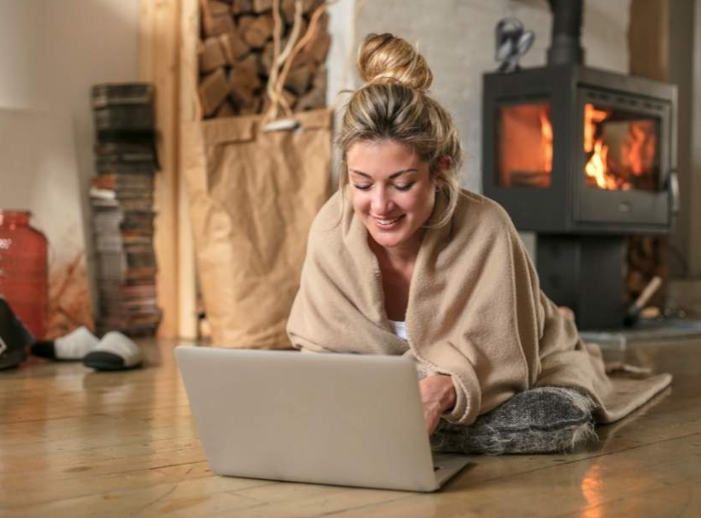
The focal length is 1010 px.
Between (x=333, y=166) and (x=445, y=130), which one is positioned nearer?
(x=445, y=130)

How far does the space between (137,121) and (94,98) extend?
0.54ft

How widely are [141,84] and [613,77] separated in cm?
160

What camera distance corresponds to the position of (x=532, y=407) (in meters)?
1.66

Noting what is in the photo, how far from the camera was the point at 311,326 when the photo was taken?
1.76 meters

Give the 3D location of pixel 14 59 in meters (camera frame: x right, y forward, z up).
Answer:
(-1.02, 3.07, 0.60)

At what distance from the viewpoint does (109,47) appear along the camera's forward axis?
336 centimetres

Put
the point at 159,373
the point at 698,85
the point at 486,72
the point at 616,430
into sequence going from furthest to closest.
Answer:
the point at 698,85
the point at 486,72
the point at 159,373
the point at 616,430

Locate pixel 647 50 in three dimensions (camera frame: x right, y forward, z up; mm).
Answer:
(1349, 4579, 945)

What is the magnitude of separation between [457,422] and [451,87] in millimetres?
2150

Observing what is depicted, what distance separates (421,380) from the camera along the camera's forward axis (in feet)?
5.21

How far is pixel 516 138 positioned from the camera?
138 inches

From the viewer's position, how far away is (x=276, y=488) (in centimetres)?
140

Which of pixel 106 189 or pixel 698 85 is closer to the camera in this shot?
pixel 106 189

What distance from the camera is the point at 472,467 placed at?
1.55 m

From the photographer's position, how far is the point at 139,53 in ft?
11.2

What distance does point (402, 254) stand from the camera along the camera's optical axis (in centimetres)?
173

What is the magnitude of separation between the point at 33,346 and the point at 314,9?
1.46 m

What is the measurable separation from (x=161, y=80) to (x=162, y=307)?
2.49 ft

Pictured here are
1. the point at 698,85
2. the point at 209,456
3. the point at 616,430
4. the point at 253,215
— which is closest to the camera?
the point at 209,456

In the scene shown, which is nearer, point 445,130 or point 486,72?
point 445,130

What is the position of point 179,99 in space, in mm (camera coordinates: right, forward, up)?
(-565, 3338, 526)

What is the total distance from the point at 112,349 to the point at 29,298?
41cm
